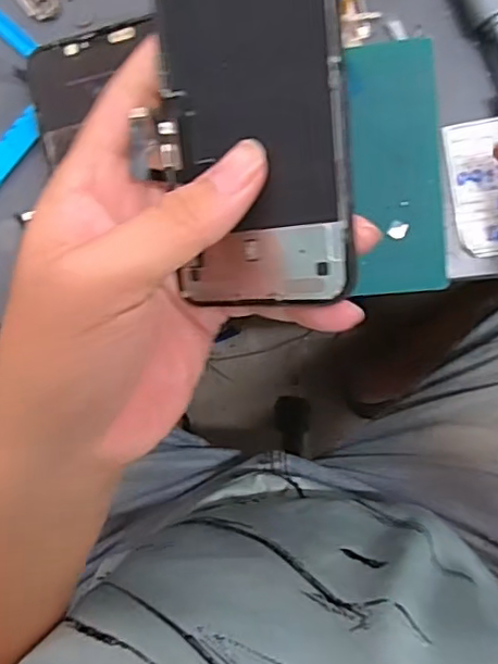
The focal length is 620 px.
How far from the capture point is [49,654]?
0.289 meters

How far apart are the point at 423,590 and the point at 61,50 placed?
34.0cm

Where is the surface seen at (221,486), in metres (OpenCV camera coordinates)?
(-0.027, 0.131, 0.525)

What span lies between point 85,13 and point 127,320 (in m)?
0.185

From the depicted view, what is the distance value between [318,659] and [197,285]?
188 mm

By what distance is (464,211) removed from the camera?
0.960 feet

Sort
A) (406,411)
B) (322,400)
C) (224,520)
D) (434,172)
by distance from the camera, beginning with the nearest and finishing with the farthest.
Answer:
(434,172) → (224,520) → (406,411) → (322,400)

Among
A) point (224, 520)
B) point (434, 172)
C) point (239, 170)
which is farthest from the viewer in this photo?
point (224, 520)

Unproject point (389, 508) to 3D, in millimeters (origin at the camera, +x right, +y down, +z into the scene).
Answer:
(94, 124, 453)

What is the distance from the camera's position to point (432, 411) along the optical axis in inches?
22.18

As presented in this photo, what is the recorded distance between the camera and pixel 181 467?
56.8cm

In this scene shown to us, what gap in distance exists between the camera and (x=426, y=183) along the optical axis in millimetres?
275

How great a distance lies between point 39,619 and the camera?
0.287 m

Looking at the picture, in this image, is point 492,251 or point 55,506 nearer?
point 55,506

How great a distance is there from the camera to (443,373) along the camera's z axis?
1.922ft

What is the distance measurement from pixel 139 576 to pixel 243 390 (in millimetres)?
649

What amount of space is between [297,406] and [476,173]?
74.9 centimetres

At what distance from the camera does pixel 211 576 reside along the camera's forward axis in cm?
36.2

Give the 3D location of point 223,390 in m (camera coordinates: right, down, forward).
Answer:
(-0.049, 0.095, 0.998)

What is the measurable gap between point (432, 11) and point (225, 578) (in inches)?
12.23

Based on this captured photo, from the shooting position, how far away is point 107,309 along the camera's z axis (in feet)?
0.618

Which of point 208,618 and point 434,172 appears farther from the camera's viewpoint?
point 208,618

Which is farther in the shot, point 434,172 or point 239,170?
point 434,172
